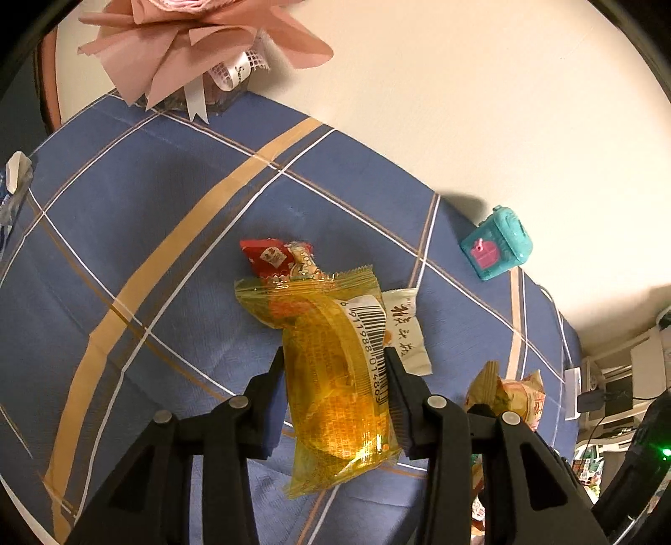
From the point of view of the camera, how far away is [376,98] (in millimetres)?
297

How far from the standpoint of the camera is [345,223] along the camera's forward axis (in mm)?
279

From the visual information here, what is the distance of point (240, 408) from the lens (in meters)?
0.071

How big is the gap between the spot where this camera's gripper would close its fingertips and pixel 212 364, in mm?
110

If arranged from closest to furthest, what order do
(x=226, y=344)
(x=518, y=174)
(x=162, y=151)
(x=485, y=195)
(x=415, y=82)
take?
1. (x=226, y=344)
2. (x=162, y=151)
3. (x=415, y=82)
4. (x=518, y=174)
5. (x=485, y=195)

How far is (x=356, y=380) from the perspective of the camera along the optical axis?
0.307 feet

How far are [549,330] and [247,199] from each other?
573mm

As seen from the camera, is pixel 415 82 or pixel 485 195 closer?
pixel 415 82

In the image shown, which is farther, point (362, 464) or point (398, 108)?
point (398, 108)

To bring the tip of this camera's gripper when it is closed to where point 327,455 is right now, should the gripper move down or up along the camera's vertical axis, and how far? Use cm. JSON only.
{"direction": "down", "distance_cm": 3.6}

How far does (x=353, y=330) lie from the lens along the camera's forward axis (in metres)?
0.100

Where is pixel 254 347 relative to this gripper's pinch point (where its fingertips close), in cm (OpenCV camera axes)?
(-6.5, 1.3, 6.8)

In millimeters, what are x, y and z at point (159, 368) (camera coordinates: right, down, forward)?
(-137, 63, 161)

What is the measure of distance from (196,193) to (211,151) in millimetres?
72

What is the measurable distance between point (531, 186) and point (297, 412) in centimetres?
43.5

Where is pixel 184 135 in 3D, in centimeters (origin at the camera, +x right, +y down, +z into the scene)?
(-19.6, -19.9, 25.1)

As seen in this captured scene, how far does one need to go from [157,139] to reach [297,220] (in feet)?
0.758

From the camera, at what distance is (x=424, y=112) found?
0.290 metres

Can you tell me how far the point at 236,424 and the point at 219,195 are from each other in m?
0.237

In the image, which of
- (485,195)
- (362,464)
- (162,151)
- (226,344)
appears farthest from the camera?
(485,195)

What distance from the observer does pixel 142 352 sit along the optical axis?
16.0cm

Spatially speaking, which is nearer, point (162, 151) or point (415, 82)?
point (162, 151)

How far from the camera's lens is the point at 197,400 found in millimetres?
165

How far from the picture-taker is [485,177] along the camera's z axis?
0.325m

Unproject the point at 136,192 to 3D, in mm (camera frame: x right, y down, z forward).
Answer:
(-213, -103, 202)

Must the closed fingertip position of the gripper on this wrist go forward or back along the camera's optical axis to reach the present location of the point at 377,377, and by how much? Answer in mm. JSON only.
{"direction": "back", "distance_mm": 35}

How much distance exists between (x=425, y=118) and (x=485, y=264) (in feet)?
0.755
